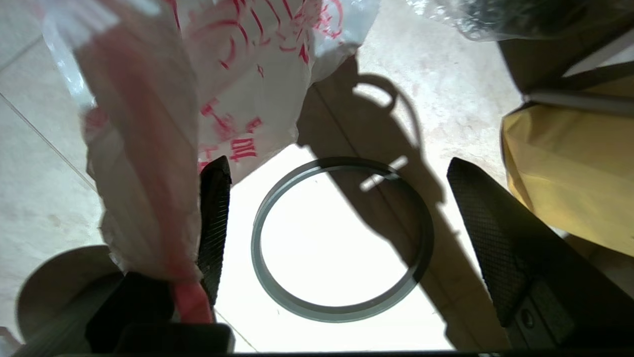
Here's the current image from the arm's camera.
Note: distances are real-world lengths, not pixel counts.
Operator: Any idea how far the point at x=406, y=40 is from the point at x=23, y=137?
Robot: About 18.5 in
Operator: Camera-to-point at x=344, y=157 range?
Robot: About 16.6 in
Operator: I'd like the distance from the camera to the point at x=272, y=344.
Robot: About 20.3 in
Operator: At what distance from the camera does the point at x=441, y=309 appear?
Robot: About 20.4 in
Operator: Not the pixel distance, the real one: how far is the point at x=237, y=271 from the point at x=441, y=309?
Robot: About 13.1 in
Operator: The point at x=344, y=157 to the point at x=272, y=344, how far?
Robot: About 12.9 in
